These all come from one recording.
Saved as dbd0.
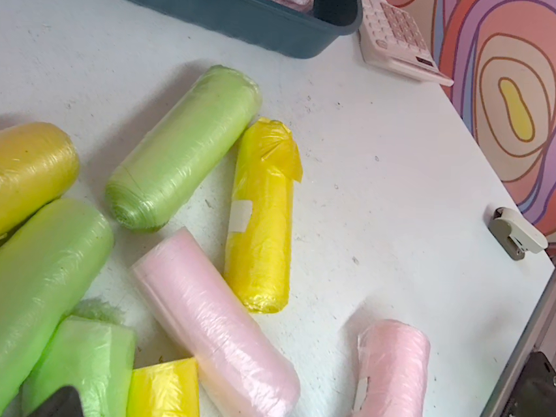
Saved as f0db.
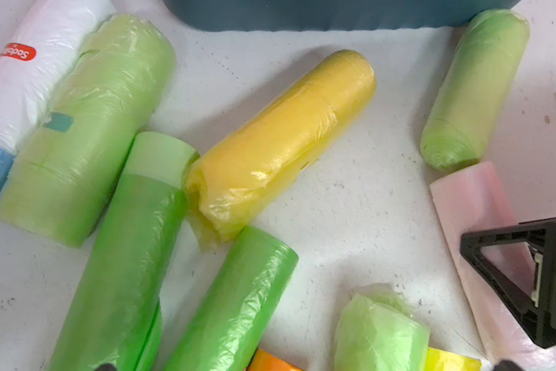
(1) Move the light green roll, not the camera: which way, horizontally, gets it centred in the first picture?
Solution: Right
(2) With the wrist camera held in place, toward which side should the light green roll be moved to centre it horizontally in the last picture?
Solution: Left
